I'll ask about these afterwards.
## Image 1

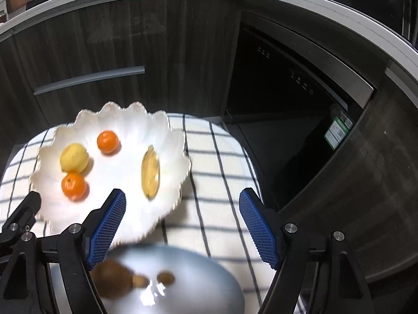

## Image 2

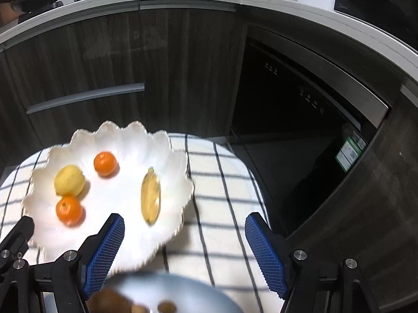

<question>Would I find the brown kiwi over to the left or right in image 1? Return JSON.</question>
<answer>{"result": "left"}</answer>
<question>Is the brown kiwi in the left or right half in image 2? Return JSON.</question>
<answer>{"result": "left"}</answer>
